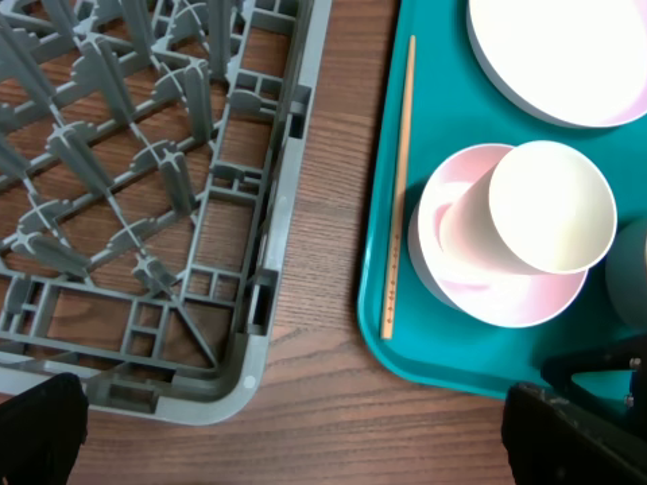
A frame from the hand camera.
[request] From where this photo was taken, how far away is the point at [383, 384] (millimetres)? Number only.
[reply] 297
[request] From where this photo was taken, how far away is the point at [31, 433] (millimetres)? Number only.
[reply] 73
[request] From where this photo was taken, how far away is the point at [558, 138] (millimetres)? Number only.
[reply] 369
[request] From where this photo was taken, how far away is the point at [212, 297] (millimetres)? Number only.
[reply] 271
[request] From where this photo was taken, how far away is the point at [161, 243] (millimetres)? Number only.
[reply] 279
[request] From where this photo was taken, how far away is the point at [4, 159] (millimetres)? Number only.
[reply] 239
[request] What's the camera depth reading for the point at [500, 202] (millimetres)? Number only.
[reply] 240
